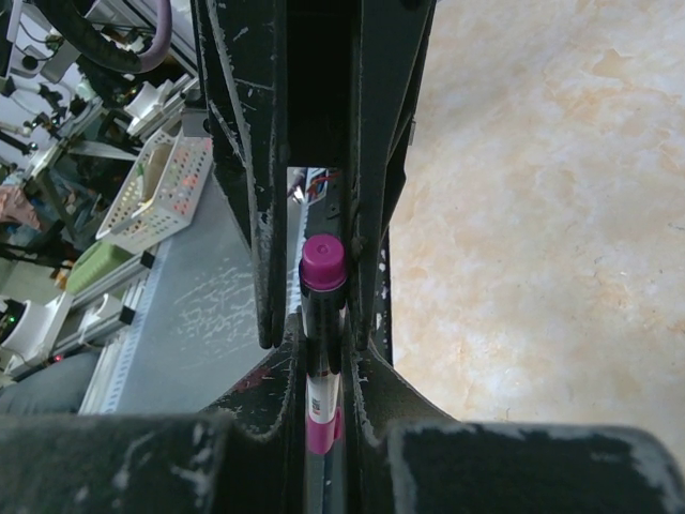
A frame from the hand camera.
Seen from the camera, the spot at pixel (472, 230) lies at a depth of 422 millimetres.
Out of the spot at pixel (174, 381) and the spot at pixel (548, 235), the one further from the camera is the spot at pixel (174, 381).
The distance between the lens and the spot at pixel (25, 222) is 2903 millimetres.
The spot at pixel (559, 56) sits 464 millimetres from the camera.
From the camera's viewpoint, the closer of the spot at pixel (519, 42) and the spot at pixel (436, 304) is the spot at pixel (436, 304).
